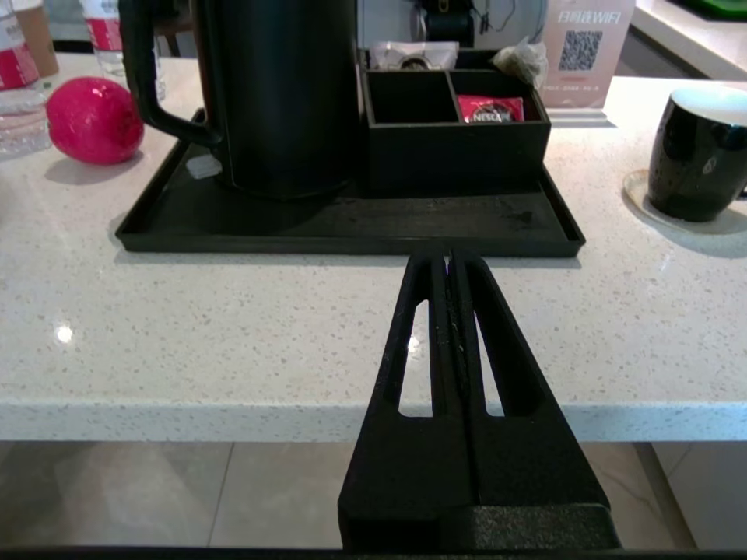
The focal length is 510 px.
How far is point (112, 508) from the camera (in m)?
1.075
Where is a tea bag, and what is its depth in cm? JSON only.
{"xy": [522, 57], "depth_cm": 48.9}
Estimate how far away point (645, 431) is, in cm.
31.4
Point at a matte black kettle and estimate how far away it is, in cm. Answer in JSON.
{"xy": [277, 86], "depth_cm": 38.7}
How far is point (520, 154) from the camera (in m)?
0.468
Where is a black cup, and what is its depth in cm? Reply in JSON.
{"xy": [713, 148], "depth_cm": 40.3}
